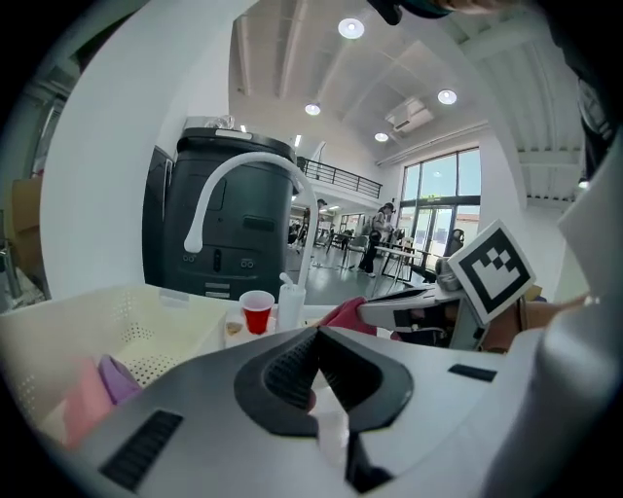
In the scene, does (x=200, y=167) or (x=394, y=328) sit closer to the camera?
(x=394, y=328)

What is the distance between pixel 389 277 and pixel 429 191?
12.541 ft

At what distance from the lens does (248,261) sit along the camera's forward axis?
54.9 centimetres

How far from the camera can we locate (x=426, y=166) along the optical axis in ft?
13.91

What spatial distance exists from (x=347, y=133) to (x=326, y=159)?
1.37m

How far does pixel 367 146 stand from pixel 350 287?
20.147 ft

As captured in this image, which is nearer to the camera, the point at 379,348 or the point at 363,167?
the point at 379,348

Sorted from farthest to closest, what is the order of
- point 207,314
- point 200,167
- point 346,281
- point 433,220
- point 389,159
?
1. point 389,159
2. point 433,220
3. point 346,281
4. point 200,167
5. point 207,314

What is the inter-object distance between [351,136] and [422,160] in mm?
2923

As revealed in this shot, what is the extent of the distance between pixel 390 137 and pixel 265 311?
23.464 ft

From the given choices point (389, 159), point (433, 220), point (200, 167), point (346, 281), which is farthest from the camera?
point (389, 159)

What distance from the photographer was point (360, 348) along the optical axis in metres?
0.07

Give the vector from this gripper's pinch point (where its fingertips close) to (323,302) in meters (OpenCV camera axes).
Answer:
(0.103, 0.529, 1.532)

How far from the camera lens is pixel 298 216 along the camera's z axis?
5927mm

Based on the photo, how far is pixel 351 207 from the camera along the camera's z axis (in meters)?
6.29

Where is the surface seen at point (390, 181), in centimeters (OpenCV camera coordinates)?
(339.1, -311.2, 571.8)

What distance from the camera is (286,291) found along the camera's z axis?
0.945 ft

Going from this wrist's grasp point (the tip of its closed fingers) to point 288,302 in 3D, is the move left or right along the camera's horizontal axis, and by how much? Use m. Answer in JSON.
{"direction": "left", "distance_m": 0.059}

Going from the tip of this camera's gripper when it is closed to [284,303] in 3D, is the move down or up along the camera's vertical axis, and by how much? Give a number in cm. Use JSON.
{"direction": "down", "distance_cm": 5.3}

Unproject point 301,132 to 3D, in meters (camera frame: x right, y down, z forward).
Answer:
(-0.485, -4.524, 4.684)

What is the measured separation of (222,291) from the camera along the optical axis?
0.52 metres

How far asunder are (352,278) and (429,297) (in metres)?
2.62

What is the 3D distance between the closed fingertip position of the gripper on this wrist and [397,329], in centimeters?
9.3

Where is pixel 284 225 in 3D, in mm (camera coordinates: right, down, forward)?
(-126, -114, 618)

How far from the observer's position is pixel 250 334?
284 mm

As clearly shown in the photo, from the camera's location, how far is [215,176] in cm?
18.7

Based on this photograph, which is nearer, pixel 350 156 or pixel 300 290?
pixel 300 290
